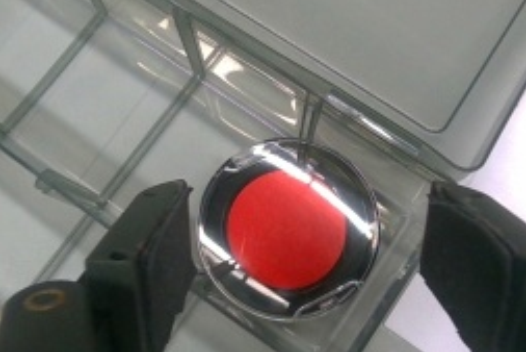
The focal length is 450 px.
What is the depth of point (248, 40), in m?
0.172
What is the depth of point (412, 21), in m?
0.178
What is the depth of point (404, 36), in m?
0.177
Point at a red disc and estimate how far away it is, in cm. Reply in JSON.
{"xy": [285, 223], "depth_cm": 15.2}
